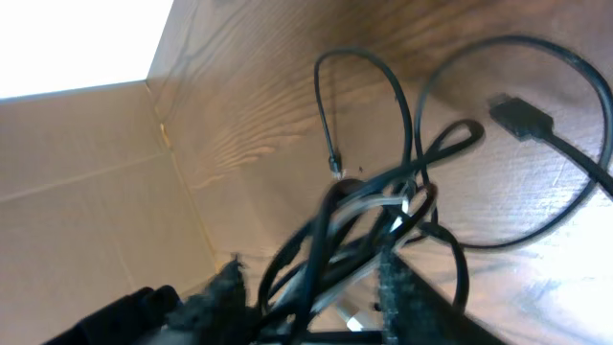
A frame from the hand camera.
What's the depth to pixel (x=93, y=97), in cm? roughly 80.7cm
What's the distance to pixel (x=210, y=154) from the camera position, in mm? roughly 693mm
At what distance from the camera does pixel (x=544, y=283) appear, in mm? roughly 251mm
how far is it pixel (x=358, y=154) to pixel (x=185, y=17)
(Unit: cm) roughly 44.7cm
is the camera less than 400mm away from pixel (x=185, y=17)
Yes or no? no
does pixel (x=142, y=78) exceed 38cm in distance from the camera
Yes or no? yes
